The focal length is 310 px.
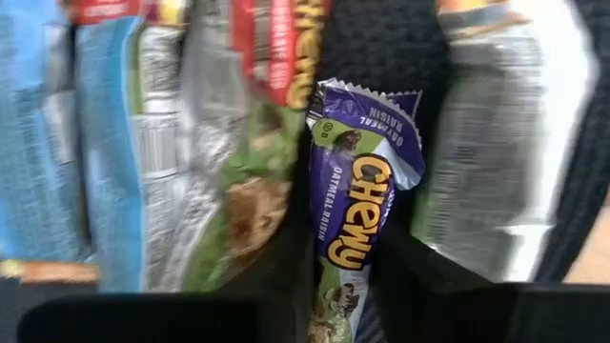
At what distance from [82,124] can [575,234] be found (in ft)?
0.573

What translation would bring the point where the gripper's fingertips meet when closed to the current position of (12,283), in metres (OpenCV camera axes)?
(-0.156, 0.035, 0.041)

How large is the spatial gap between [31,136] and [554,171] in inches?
6.51

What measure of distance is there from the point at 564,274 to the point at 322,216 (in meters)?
0.098

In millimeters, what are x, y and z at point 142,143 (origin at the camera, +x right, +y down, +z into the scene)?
(-52, -9, 96)

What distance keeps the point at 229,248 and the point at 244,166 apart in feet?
0.091

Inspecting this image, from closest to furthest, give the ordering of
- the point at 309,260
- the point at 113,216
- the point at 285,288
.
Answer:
the point at 285,288, the point at 309,260, the point at 113,216

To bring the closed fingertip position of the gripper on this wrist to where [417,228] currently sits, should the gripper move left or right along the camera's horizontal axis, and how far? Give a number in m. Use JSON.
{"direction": "right", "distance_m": 0.026}

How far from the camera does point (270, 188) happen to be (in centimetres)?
9.4

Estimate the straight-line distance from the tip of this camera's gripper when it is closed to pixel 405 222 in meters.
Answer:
0.024

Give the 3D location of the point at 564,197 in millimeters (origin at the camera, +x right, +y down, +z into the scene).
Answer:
(87, 8, 105)

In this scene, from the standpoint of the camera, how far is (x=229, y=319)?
3.5 centimetres

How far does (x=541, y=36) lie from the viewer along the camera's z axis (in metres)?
0.079

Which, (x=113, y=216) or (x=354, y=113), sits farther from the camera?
(x=113, y=216)

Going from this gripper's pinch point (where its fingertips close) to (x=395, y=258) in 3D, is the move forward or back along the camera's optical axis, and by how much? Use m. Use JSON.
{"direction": "back", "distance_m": 0.035}

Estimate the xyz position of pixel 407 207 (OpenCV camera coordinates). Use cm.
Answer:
(3.4, 1.2, 10.9)

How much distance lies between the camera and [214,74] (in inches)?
3.53

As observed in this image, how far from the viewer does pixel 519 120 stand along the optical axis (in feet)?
0.273

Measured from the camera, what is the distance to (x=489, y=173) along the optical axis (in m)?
0.089

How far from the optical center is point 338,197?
82 millimetres

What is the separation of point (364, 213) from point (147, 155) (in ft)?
0.228

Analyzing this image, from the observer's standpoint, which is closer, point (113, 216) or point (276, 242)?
point (276, 242)

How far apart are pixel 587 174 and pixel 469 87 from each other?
0.183ft

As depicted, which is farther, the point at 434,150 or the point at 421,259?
the point at 434,150

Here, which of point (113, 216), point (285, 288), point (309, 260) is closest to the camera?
point (285, 288)

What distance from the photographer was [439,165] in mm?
94

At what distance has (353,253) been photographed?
0.279 feet
